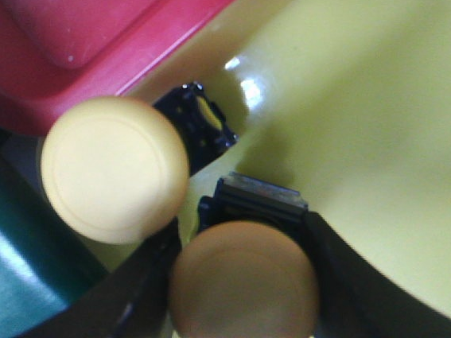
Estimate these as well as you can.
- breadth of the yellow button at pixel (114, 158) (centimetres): 3.6
